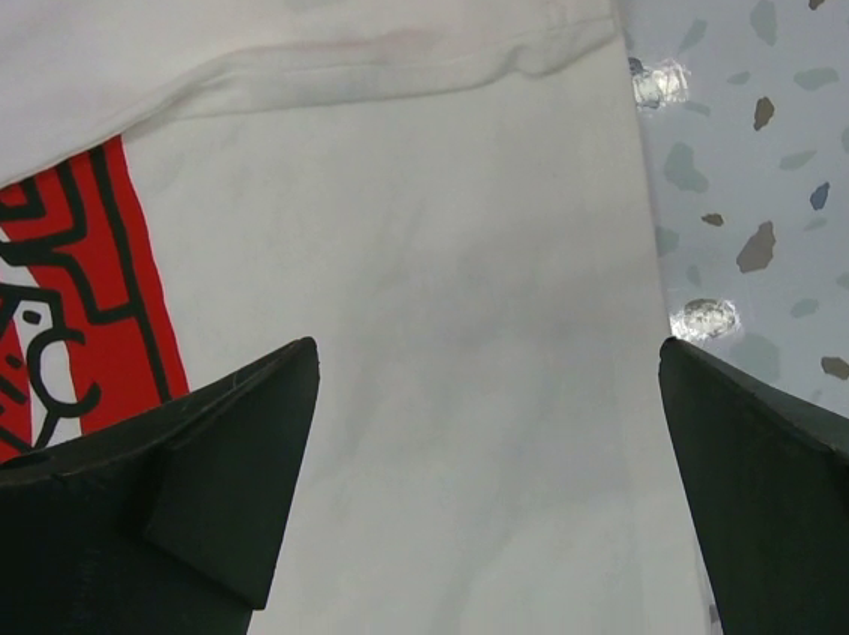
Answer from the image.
Q: What is the lateral distance, with direction, from the gripper tips to the white cloth near [135, 18]?
A: 152 millimeters to the left, approximately.
Q: Camera distance of the white cloth near [135, 18]?
A: Maybe 250 millimeters.
